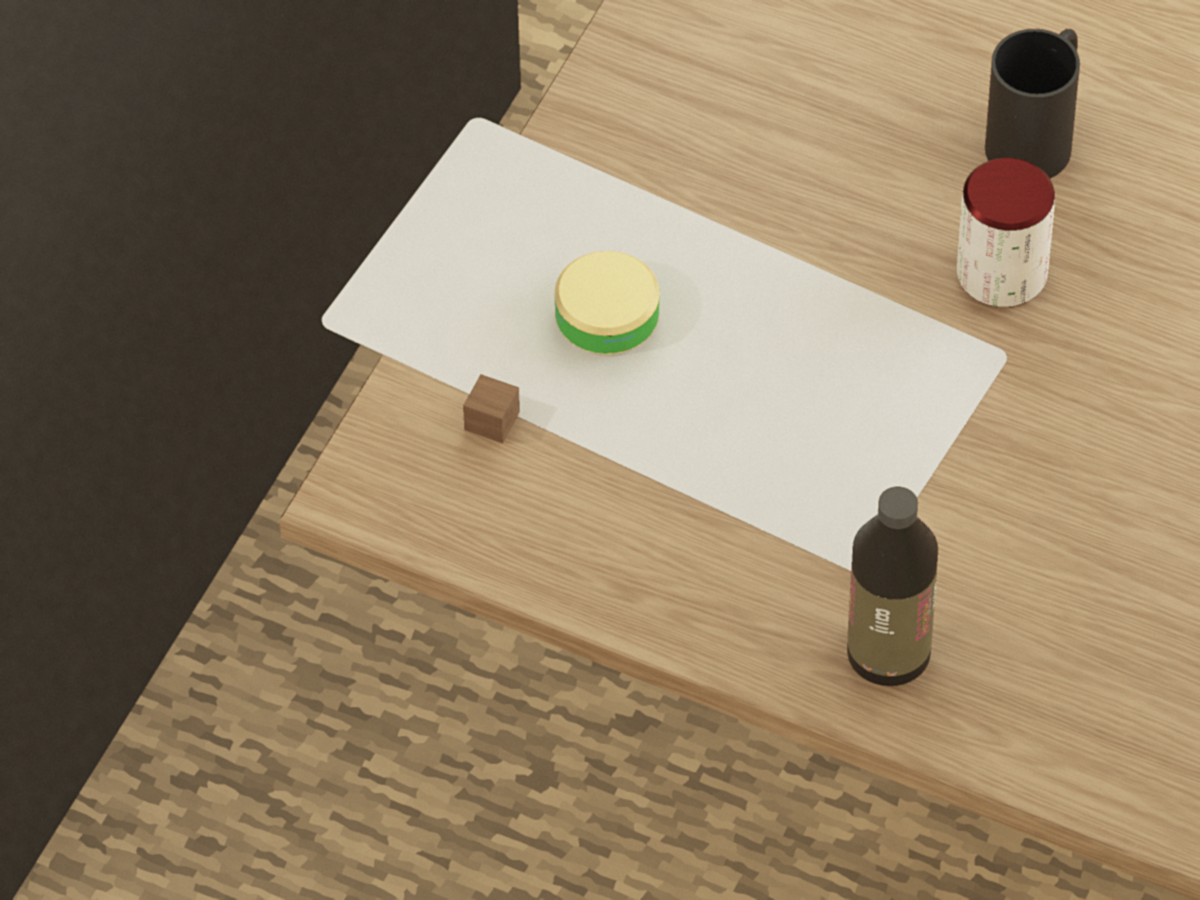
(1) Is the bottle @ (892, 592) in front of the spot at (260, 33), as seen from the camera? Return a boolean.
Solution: true
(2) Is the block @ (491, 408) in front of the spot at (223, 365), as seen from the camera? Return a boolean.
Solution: true
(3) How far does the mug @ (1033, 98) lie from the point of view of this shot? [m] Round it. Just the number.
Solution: 4.3
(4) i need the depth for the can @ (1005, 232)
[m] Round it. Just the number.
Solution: 4.2
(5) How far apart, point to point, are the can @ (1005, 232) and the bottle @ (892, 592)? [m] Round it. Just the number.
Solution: 0.4
